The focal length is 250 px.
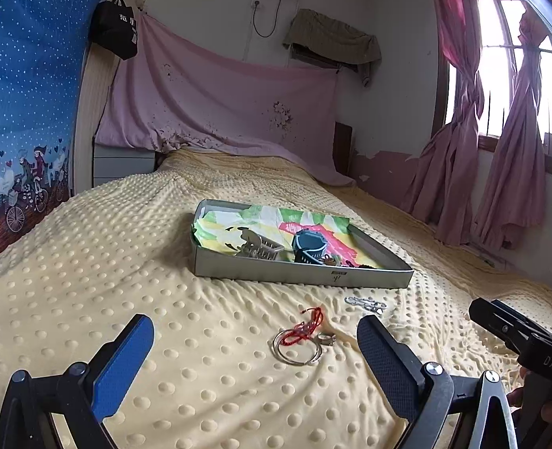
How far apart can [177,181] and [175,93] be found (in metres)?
1.133

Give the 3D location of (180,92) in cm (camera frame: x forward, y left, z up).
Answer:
(142.3, 63.2, 92.5)

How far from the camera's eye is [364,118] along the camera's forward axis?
1861mm

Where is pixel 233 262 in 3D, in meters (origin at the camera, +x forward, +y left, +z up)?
(0.271, 0.048, -0.042)

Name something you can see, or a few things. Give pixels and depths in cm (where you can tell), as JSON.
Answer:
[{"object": "silver bangle", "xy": [297, 350]}, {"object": "grey tray", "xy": [299, 276], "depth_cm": 29.9}, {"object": "white beaded hair clip", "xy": [365, 304], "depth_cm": 29.3}, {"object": "beige hair clip", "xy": [259, 248], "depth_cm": 31.2}, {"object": "blue watch", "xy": [308, 246]}, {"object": "red cord", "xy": [309, 326]}]

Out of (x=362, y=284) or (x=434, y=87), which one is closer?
(x=362, y=284)

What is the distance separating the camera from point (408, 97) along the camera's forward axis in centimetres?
136.0

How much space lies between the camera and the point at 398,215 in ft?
3.986

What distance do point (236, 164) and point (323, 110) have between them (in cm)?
96.7

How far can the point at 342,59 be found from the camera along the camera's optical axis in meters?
1.654

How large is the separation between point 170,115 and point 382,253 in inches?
58.34

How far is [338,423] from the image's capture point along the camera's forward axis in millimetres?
133

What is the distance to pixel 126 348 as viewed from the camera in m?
0.070

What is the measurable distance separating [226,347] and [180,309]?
0.189 feet

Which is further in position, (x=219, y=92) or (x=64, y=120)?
(x=219, y=92)

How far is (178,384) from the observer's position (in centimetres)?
13.6

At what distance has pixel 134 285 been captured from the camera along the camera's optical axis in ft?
0.696
